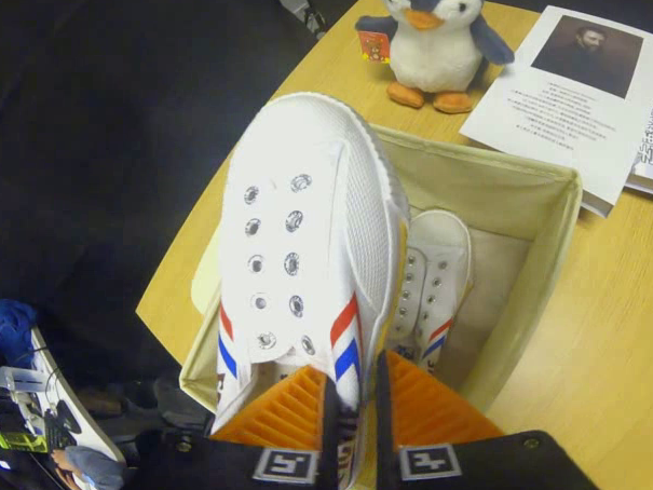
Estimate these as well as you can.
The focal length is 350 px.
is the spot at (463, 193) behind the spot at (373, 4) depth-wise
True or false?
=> false
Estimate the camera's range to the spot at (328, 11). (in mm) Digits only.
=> 750
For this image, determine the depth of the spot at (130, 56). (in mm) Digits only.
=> 585
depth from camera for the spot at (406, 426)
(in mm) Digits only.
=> 89
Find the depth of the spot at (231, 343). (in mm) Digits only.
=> 135
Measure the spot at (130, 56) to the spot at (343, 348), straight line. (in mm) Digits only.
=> 819
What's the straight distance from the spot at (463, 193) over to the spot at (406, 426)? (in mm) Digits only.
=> 223
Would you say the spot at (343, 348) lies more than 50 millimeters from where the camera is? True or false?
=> true
